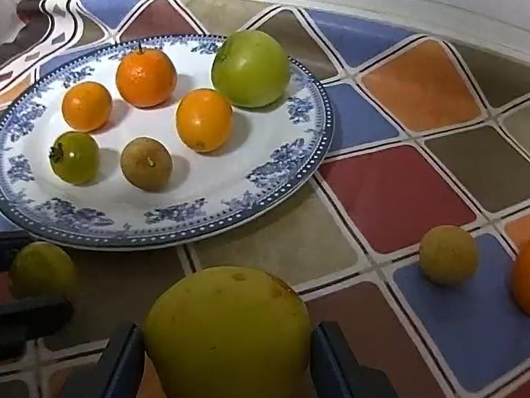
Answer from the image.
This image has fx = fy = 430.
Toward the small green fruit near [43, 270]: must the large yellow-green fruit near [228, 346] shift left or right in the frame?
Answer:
left
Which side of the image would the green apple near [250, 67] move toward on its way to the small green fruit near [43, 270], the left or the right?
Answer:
left
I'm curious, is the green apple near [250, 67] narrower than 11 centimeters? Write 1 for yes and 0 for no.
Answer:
1
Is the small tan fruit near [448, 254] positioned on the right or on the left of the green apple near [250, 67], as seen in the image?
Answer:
right
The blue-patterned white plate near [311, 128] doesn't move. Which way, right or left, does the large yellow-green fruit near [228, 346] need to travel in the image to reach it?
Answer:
right
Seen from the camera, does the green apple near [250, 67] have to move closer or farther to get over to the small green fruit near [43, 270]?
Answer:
closer
